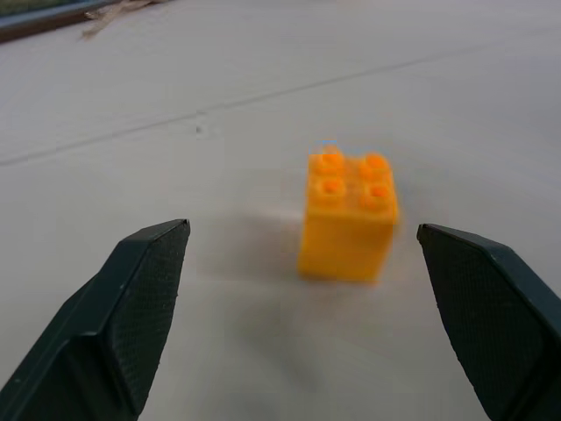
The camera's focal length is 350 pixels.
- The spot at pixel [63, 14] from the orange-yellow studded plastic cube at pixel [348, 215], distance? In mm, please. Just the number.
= 404
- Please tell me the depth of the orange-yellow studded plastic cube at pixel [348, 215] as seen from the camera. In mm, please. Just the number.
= 117
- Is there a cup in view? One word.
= No
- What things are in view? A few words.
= Orange studded block, two dark gripper fingers, pale surface
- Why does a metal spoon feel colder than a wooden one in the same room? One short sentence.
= Metal conducts heat away from your hand faster than wood does.
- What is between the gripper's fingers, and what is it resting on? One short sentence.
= An orange studded block is resting on a pale, flat surface between the fingers.
